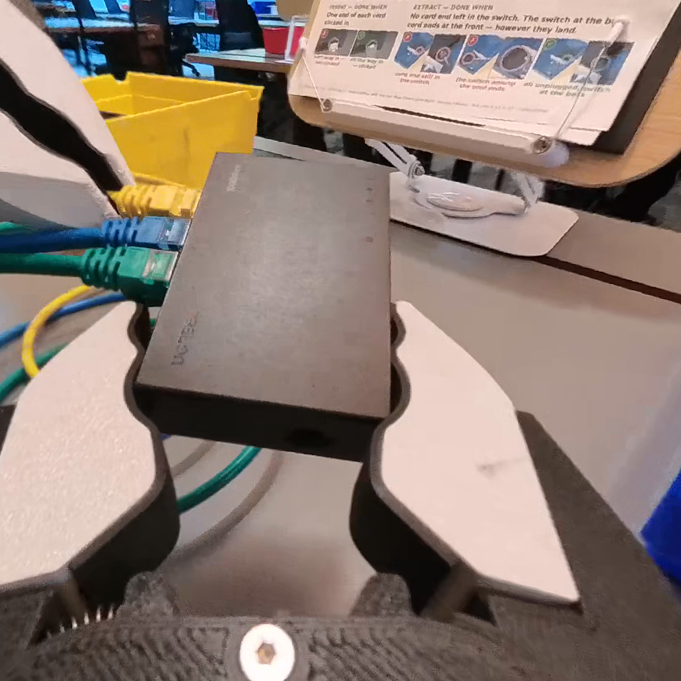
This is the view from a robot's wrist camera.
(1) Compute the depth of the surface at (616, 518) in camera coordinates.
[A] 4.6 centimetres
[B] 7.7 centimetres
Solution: B
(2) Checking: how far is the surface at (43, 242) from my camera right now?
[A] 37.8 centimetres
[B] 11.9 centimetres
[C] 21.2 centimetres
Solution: B
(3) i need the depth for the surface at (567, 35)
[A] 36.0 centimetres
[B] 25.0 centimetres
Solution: A
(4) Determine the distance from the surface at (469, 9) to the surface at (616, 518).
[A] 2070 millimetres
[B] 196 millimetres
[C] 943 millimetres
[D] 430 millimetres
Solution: D
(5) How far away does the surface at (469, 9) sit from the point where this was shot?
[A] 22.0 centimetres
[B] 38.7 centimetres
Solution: B
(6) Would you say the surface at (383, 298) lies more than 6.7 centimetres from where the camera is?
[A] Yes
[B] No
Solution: A
